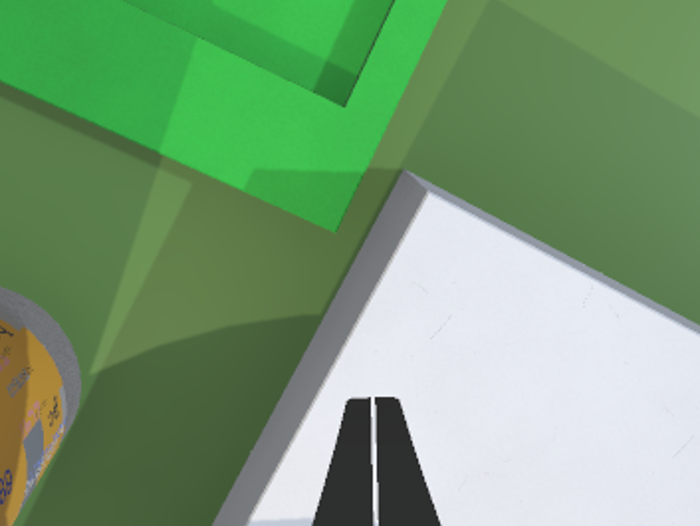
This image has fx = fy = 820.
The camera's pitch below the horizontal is 76 deg.
